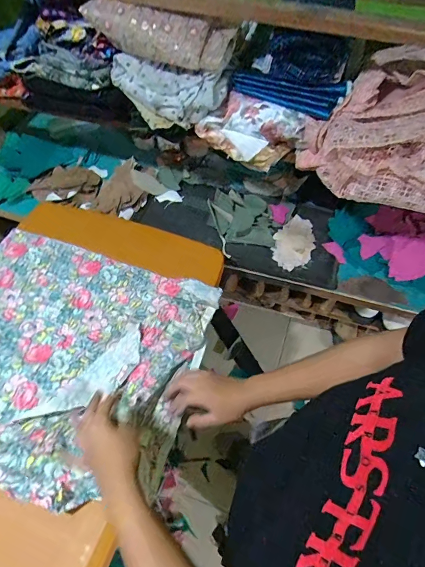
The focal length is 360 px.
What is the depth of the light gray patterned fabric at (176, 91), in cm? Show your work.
Edge pixels: (110, 71), (226, 96)
Actual size ≈ 21.9 cm
Size in pixels = √((226 - 110)² + (96 - 71)²) = 119 px
Distance from the camera = focal length · actual size / size in pixels = 360 · 21.9 / 119 = 66.3 cm
